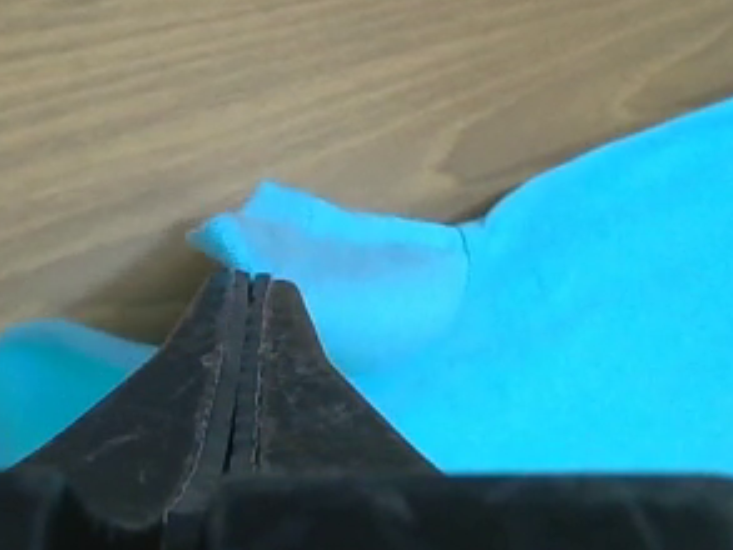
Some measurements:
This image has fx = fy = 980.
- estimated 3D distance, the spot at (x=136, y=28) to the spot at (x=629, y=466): 242 mm
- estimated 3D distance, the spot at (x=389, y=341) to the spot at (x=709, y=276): 166 mm
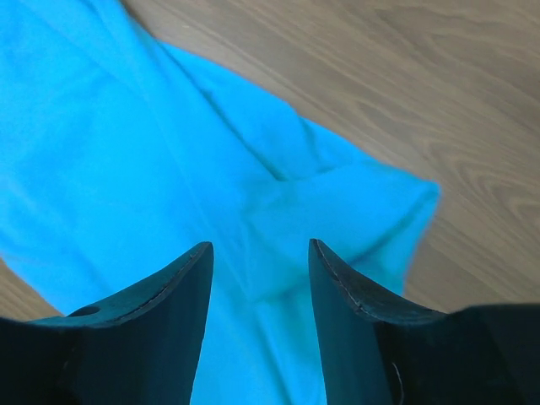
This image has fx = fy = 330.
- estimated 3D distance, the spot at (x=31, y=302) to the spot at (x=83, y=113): 174 mm
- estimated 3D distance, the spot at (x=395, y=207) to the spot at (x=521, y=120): 101 mm
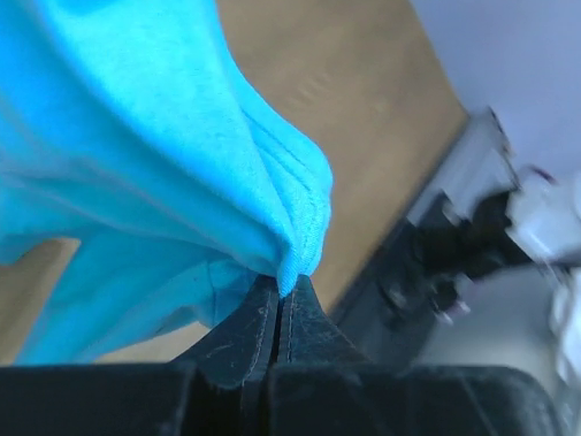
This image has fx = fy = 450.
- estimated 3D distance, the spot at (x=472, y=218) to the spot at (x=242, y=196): 424 mm
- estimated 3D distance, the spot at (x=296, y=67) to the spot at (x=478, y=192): 388 mm
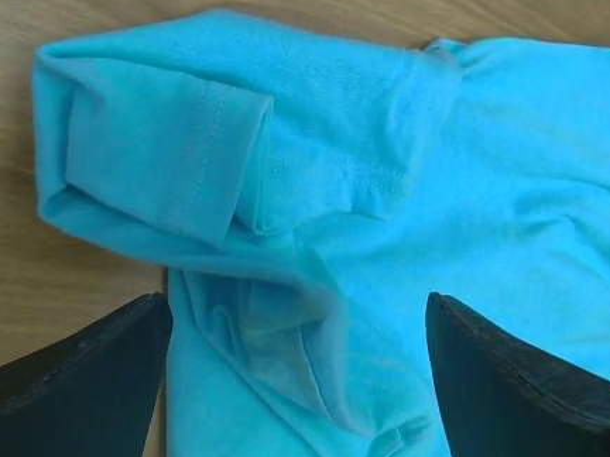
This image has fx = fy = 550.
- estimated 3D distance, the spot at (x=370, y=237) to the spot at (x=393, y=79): 66 mm
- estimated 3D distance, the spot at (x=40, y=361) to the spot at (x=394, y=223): 162 mm
